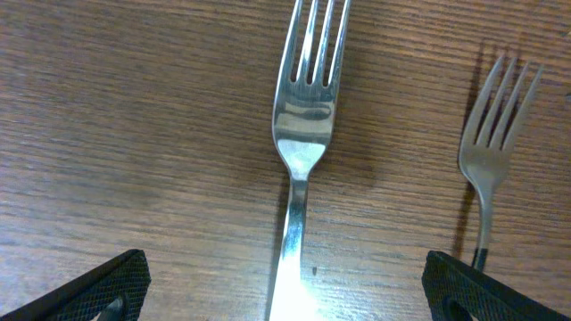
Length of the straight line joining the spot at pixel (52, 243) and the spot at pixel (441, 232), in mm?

169 mm

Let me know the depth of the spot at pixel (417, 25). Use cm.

12.6 cm

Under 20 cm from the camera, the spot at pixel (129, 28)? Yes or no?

yes

